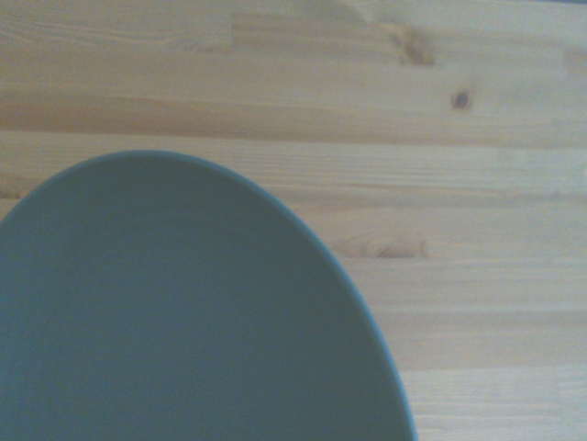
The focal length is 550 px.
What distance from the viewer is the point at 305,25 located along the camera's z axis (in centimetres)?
53.3

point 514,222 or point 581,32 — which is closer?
point 514,222

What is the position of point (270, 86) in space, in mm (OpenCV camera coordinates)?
(-19, -128, 506)

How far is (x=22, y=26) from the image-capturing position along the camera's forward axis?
0.48 m

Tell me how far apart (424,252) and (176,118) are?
245 millimetres

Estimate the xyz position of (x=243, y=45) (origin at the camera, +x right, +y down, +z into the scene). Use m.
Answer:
(-0.044, -0.167, 0.513)

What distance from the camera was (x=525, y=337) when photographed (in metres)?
0.48

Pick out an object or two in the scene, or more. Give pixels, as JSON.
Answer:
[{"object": "plate", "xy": [175, 313]}]

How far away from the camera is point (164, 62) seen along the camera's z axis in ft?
1.61

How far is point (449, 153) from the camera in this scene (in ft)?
1.72

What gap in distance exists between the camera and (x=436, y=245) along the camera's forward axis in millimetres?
493

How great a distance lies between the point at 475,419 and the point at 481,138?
0.26 m

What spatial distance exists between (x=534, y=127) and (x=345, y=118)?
0.19 m

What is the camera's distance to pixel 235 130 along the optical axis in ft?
1.60

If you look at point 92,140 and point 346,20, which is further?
point 346,20

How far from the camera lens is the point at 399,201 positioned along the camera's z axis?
1.635 feet

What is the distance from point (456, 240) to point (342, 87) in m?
0.17
